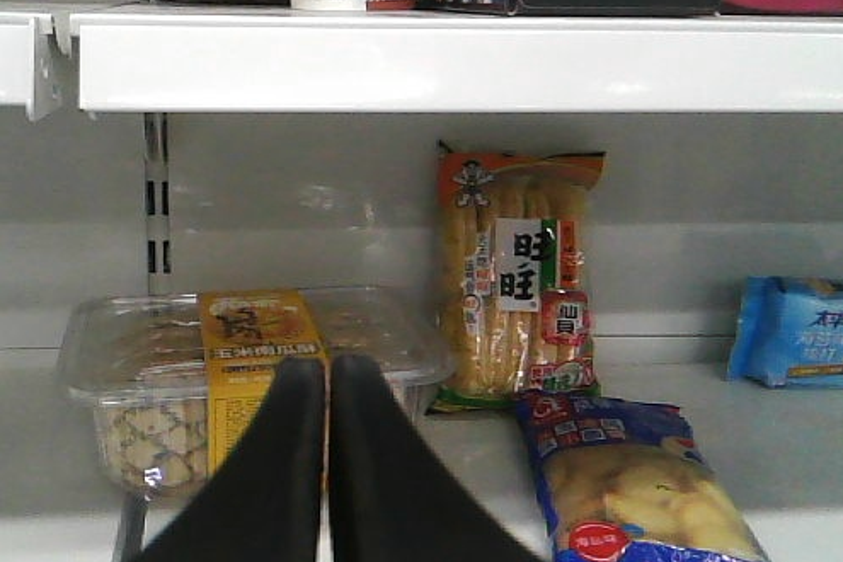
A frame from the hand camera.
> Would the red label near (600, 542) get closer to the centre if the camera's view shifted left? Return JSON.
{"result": "no"}
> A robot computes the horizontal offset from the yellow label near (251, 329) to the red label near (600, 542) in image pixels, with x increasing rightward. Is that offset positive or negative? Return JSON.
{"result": "positive"}
